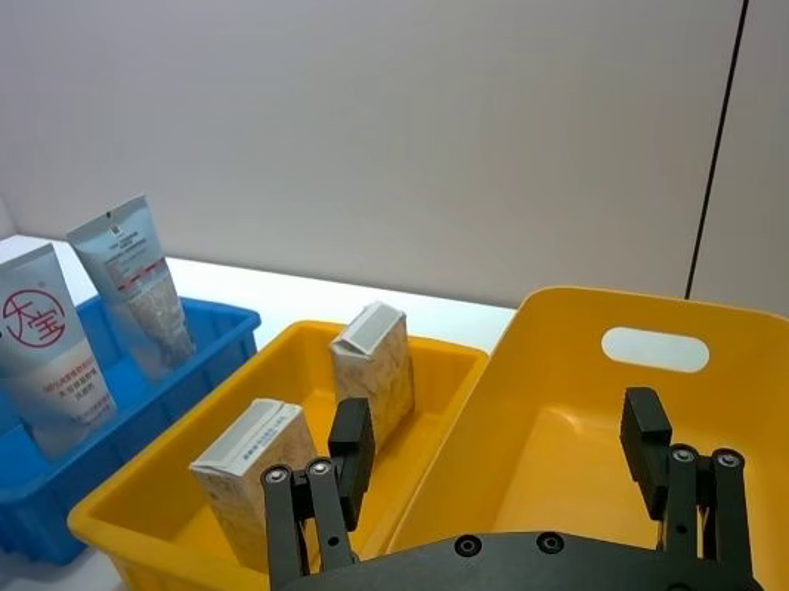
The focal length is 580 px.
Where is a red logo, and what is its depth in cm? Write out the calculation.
Location: (34, 316)
Opposite edges: (33, 290), (33, 346)
Size in pixels = 346 - 290 = 56 px
Actual size ≈ 3.6 cm
Depth = focal length · actual size / size in pixels = 580 · 3.6 / 56 = 37.3 cm
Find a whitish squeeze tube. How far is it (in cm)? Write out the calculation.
Location: (120, 251)
Opposite edges: (106, 309), (170, 276)
Size in pixels = √((170 - 106)² + (309 - 276)²) = 72 px
Actual size ≈ 5.4 cm
Depth = focal length · actual size / size in pixels = 580 · 5.4 / 72 = 43.5 cm
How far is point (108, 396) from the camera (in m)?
0.42
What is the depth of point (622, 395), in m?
0.49
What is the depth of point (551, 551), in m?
0.12
